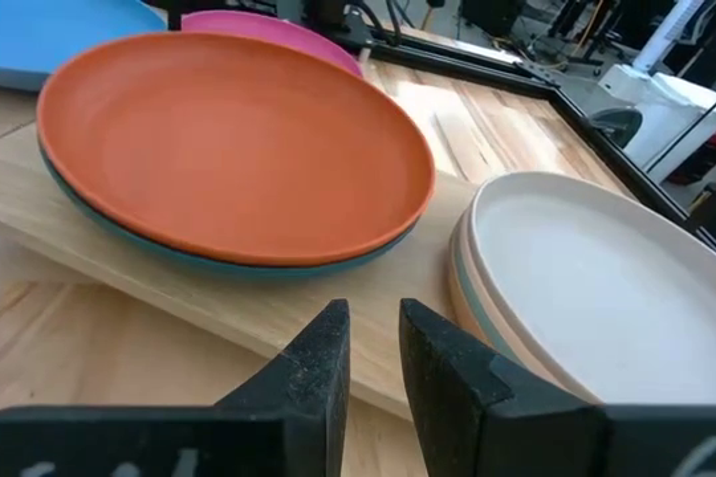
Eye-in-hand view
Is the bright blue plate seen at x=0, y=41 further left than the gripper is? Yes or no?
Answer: Yes
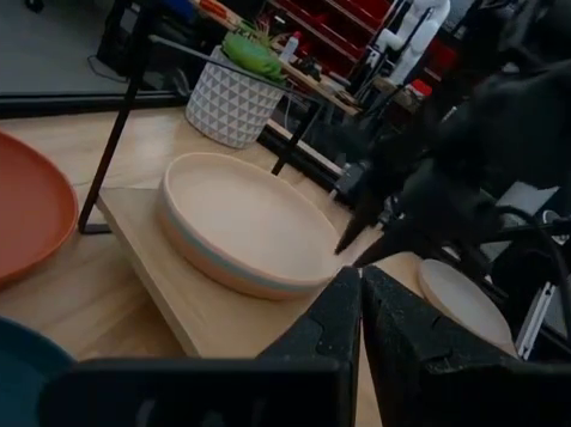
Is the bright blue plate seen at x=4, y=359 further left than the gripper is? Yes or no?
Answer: Yes
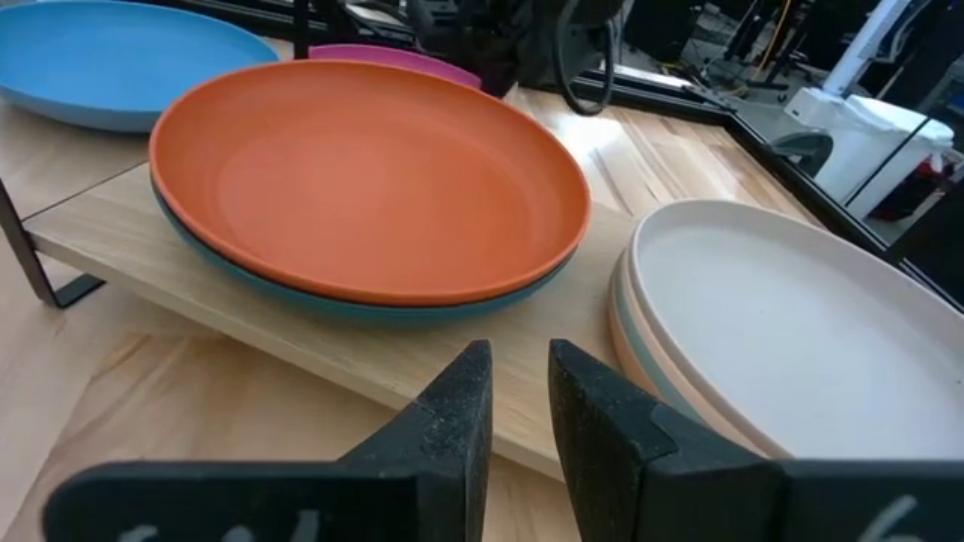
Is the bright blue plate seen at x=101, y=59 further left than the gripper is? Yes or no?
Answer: Yes
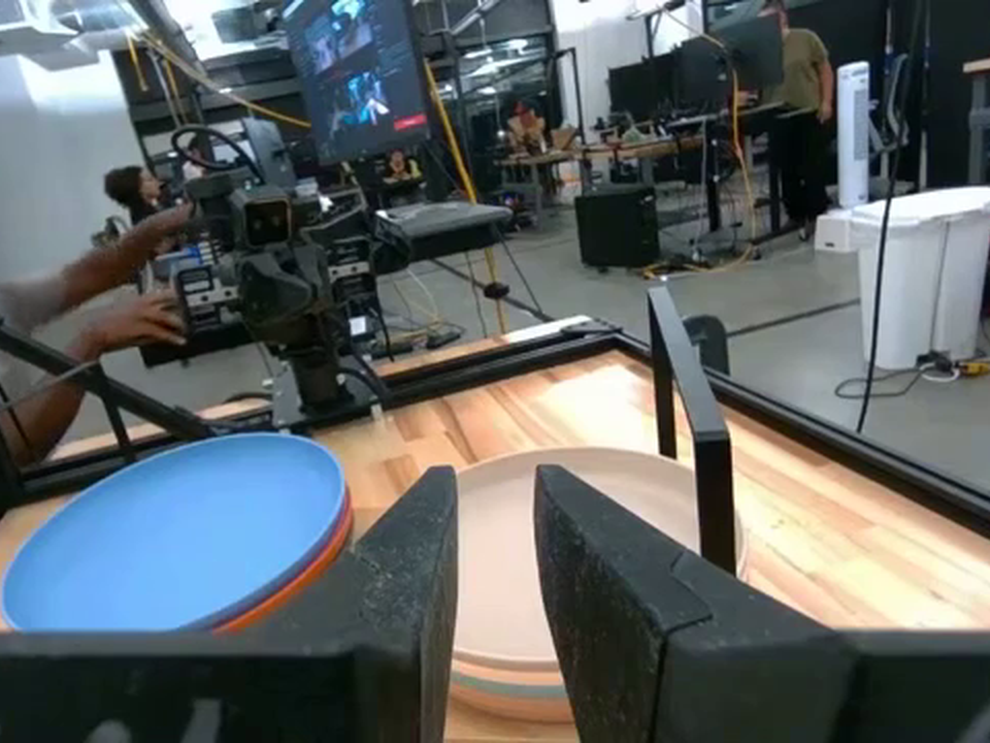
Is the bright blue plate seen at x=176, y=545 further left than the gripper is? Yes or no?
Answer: Yes
